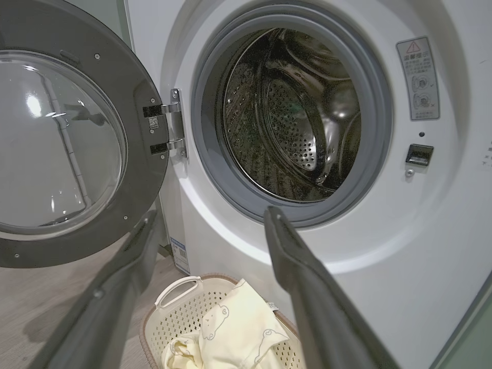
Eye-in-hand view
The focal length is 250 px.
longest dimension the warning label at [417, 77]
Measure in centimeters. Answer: roughly 8.2 centimeters
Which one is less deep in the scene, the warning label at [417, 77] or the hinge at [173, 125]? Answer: the warning label
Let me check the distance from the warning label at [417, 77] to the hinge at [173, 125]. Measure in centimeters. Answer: roughly 39.7 centimeters
